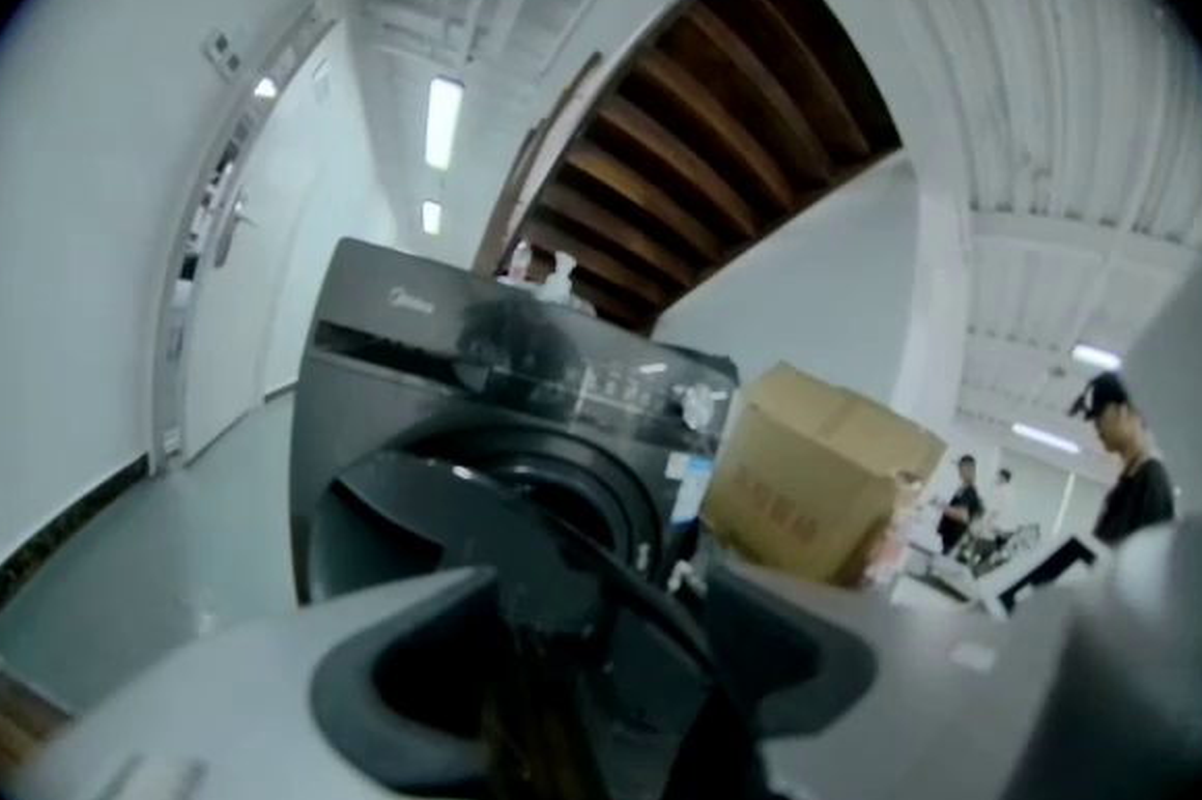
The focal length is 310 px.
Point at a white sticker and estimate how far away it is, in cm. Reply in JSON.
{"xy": [695, 481], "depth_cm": 48.5}
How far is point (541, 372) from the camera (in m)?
0.341
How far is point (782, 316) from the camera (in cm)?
158.0
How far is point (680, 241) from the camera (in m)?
1.772
